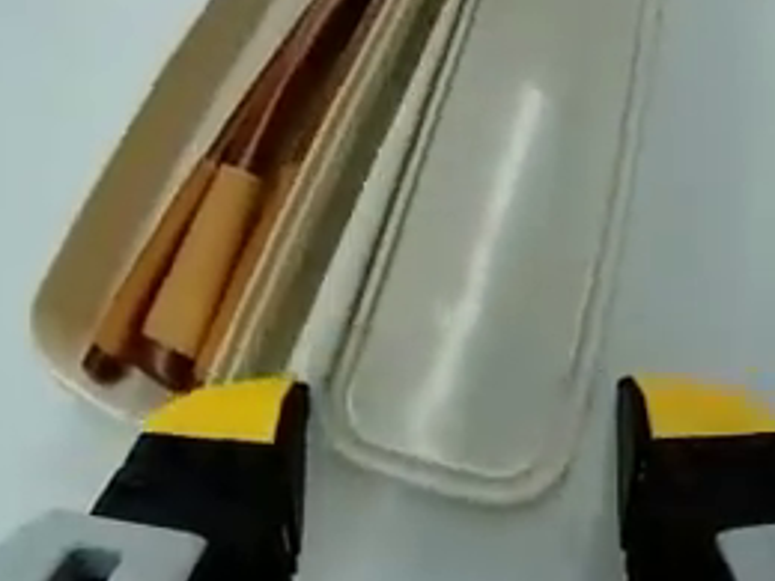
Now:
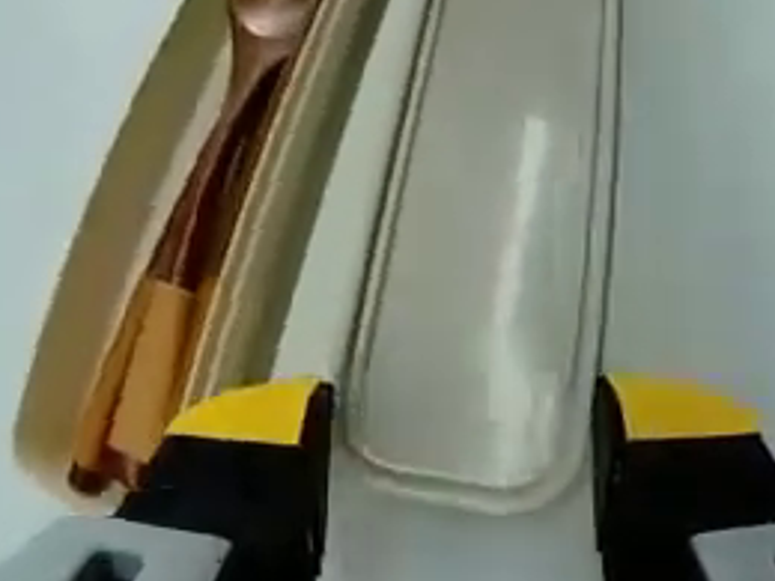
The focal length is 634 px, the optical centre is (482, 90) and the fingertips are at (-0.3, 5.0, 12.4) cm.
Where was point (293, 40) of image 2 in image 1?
out of view
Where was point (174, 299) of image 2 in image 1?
[240, 184]
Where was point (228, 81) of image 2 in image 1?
out of view
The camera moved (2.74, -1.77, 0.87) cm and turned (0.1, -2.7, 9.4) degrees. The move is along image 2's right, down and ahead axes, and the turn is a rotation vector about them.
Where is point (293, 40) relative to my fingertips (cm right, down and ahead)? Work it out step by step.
In image 1: out of view, so can't triangulate
Depth: about 16.4 cm
Right of the camera = (x - centre x) * depth / focal length = (293 - 482) * 16.4 / 634 = -4.9 cm
Down from the camera = (y - centre y) * depth / focal length = (40 - 90) * 16.4 / 634 = -1.3 cm
Offset = (right, down, depth) - fingertips = (-4.9, -1.3, 16.4) - (-0.3, 5.0, 12.4) = (-4.6, -6.3, 4.0) cm
Between the fingers? no
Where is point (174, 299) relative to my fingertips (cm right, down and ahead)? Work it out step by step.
In image 1: (240, 184)
Lens distortion: too large to triangulate
Depth: about 13.5 cm
Right of the camera: about -7.5 cm
Down from the camera: about 5.1 cm
Offset = (right, down, depth) - fingertips = (-7.5, 5.1, 13.5) - (-0.3, 5.0, 12.4) = (-7.2, 0.1, 1.1) cm
Between the fingers? no
